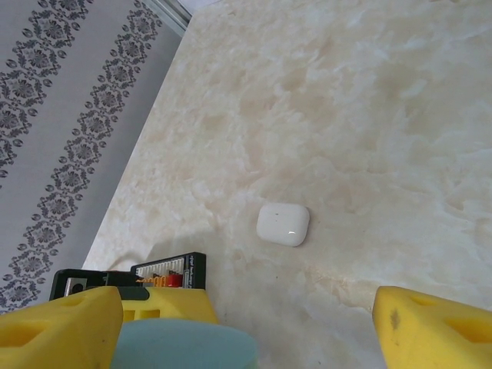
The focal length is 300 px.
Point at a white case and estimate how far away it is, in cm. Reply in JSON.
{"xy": [282, 224], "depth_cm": 31.7}
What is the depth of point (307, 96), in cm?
38.0
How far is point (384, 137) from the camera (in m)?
0.299
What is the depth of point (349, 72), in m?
0.352
